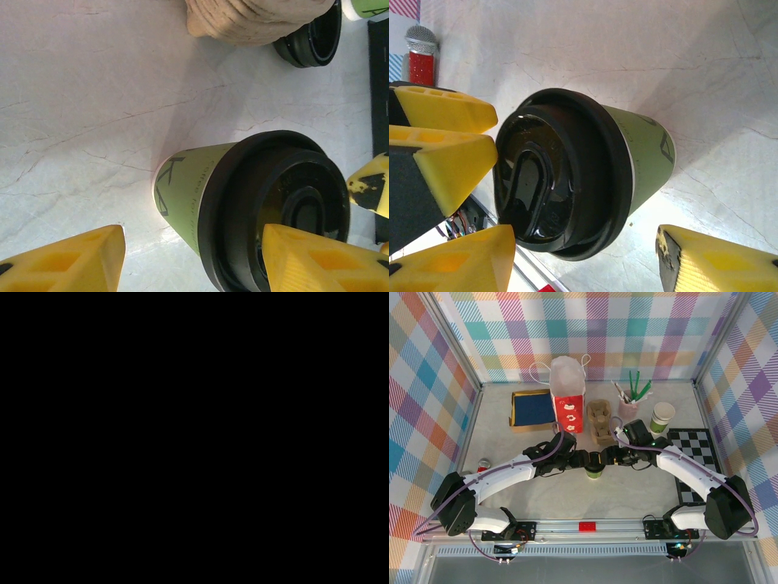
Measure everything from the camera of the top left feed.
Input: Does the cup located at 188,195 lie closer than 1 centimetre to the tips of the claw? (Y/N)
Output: N
